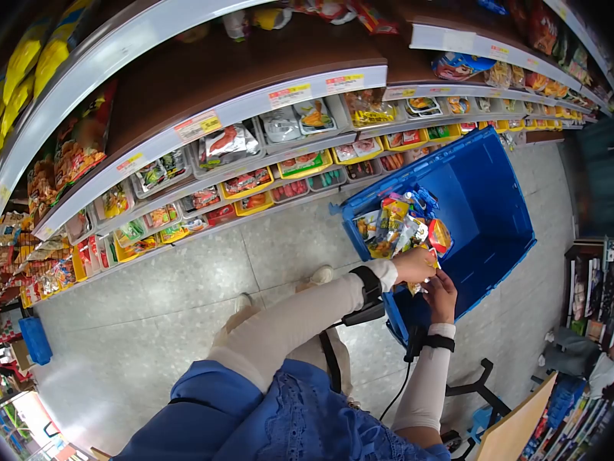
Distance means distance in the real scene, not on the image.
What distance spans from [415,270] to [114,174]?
0.542 m

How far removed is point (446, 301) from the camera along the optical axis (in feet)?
1.350

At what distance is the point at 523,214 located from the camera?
21.13 inches

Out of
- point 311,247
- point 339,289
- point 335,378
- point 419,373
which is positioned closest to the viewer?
point 339,289

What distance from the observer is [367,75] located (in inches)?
12.22

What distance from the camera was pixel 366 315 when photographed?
13.39 inches

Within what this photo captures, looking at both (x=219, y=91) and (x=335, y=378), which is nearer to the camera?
(x=219, y=91)

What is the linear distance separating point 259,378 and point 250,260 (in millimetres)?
1080

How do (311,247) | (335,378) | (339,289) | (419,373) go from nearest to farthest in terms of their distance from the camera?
(339,289) → (419,373) → (335,378) → (311,247)

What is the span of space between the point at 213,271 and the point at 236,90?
1.126 m

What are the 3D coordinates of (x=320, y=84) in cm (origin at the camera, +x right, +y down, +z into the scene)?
(2.3, -22.4, 31.1)

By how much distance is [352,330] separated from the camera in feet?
4.017

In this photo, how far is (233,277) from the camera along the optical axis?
4.115 feet

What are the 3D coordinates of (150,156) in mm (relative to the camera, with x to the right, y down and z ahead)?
(-258, -126, 315)

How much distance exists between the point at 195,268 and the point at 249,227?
405 millimetres

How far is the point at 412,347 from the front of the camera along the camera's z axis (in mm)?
408

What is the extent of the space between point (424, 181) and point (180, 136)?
787 millimetres

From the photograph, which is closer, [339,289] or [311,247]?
[339,289]

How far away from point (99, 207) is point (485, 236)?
1.294 metres

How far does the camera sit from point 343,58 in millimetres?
290

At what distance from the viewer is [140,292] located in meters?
1.230

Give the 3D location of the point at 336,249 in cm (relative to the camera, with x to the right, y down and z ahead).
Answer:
(15.7, 10.1, 125.5)
